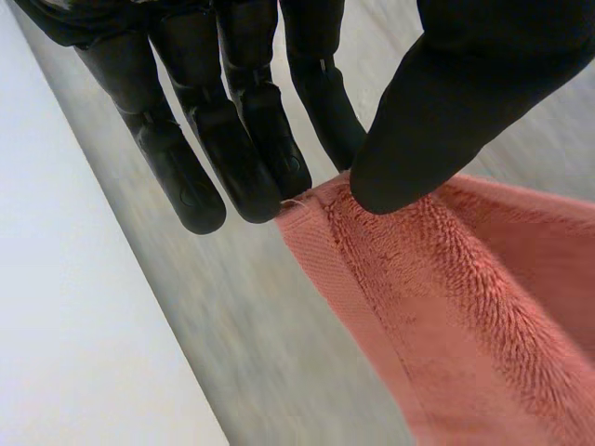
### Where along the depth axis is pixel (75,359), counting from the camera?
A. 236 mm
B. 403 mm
B. 403 mm

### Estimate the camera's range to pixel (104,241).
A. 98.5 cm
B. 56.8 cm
B. 56.8 cm

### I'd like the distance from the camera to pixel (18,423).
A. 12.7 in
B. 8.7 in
A. 12.7 in

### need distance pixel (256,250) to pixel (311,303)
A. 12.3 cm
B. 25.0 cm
A. 12.3 cm

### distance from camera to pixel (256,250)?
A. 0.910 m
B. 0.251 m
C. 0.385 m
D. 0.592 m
D. 0.592 m

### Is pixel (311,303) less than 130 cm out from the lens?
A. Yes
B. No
A. Yes

